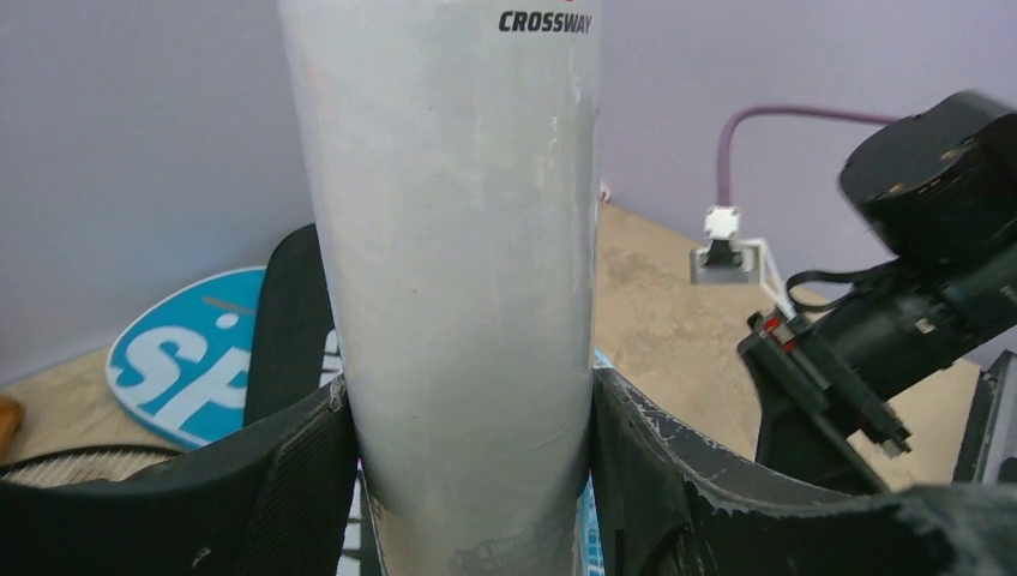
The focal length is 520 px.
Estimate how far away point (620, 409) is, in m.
0.114
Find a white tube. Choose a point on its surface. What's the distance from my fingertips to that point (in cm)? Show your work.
Where the fingertips would meet: pixel (489, 380), depth ≈ 14.8 cm
White tube: pixel (446, 87), depth ≈ 7.8 cm
Forward = object depth - fingertip depth = 7.8 - 14.8 = -7.0 cm
Right of the fingertips ≈ -0.3 cm
Down from the fingertips ≈ -5.6 cm
Distance = sqrt(forward^2 + right^2 + down^2) = sqrt((-7.0)^2 + (-0.3)^2 + (-5.6)^2) = 9.0 cm
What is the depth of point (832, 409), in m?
0.263
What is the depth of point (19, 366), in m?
0.504
